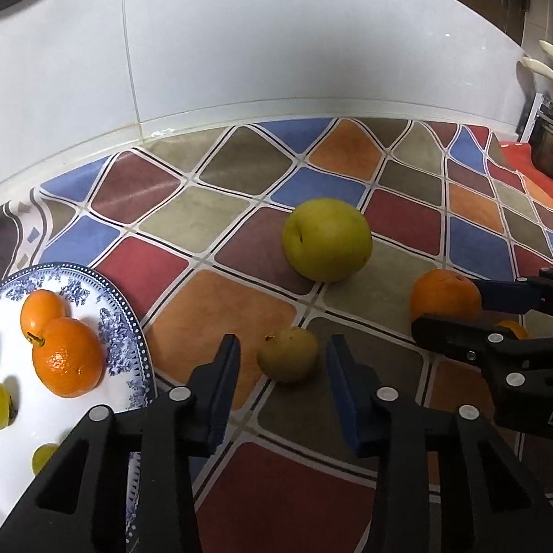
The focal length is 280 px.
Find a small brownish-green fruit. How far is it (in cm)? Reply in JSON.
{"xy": [288, 355], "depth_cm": 11.6}
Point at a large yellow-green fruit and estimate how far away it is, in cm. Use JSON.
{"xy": [326, 239], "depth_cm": 14.1}
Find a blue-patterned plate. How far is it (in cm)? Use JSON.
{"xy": [127, 325], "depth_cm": 13.0}
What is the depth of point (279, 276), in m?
0.172
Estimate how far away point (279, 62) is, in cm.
21.9
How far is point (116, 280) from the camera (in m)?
0.164
